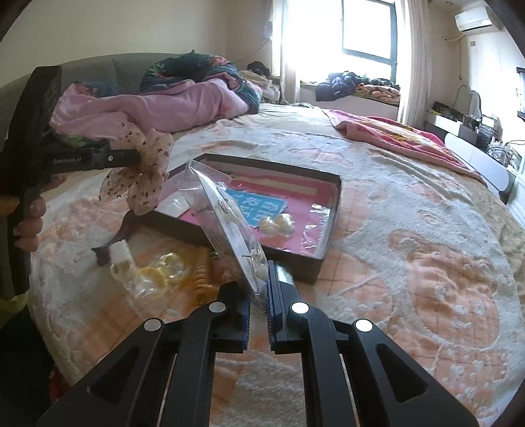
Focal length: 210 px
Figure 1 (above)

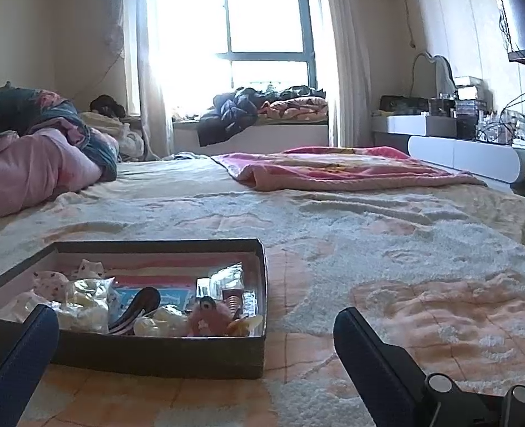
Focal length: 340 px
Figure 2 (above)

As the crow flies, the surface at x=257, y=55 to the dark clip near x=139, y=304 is 353 cm.
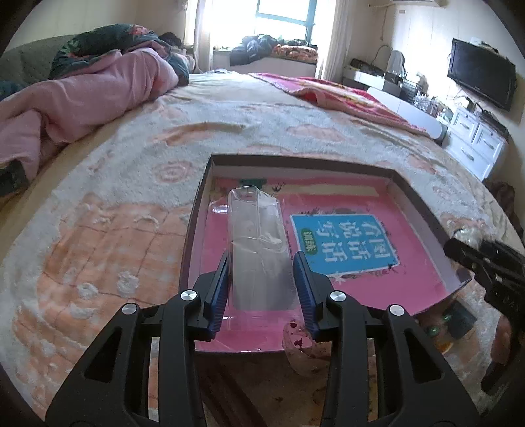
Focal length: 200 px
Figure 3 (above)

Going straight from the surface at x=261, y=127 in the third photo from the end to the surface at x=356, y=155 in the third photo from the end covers 42 cm.
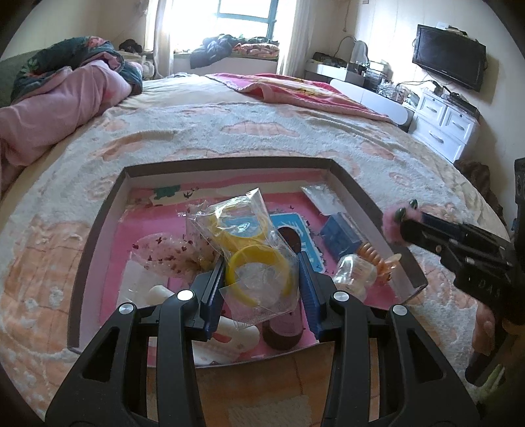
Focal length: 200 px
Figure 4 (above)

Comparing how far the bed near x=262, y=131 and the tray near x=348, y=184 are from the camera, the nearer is the tray.
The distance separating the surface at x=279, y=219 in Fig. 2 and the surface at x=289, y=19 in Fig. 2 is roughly 344 cm.
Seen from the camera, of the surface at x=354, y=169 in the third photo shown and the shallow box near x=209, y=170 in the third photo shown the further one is the surface at x=354, y=169 in the third photo shown.
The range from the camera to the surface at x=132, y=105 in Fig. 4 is 58 cm.
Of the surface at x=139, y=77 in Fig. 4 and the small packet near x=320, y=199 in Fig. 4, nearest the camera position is the small packet near x=320, y=199 in Fig. 4.
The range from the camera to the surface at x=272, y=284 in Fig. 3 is 11 cm.
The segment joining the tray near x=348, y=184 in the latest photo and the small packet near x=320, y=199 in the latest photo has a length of 5 cm.
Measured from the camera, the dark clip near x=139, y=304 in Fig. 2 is 32 cm away.
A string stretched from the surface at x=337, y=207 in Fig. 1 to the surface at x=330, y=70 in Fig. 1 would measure 319 cm.
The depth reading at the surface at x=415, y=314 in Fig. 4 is 14 cm.
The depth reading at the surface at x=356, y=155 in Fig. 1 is 57 cm.
